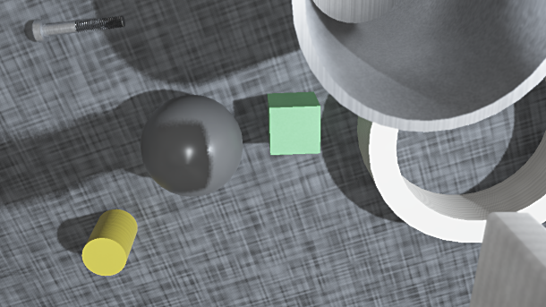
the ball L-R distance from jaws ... left 0.7 in
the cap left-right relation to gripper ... left
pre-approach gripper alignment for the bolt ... left 2.7 in, up 1.1 in
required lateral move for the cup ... right
